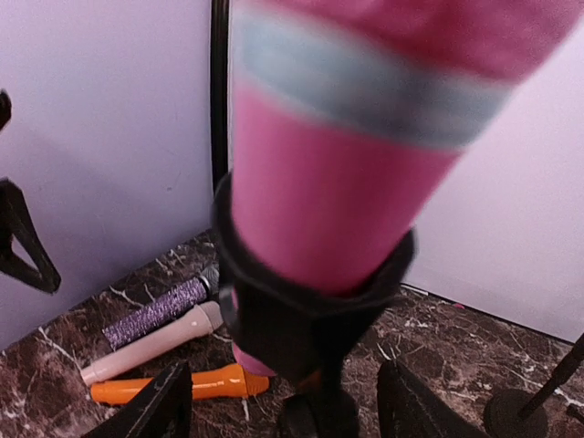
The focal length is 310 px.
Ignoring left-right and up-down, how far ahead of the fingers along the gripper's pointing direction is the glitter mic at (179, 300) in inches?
11.9 in.

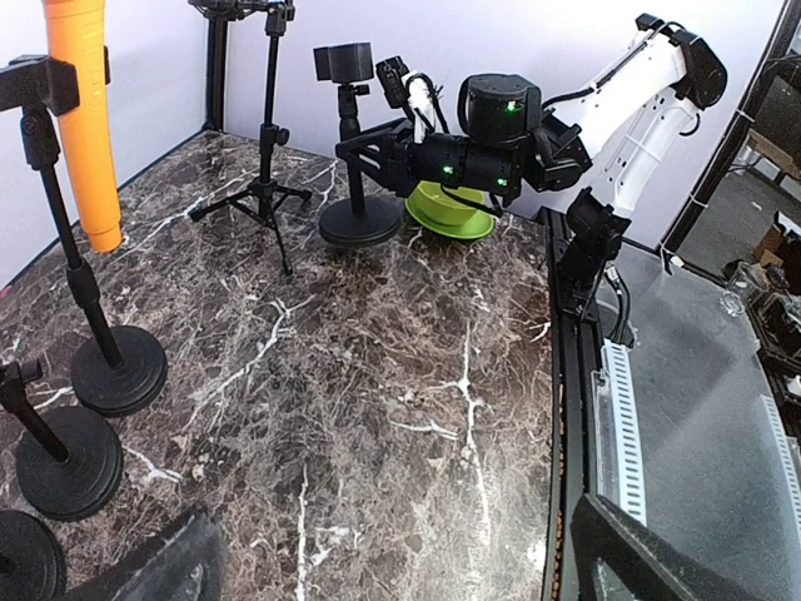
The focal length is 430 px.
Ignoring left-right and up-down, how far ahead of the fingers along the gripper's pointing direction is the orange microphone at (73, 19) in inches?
5.1 in.

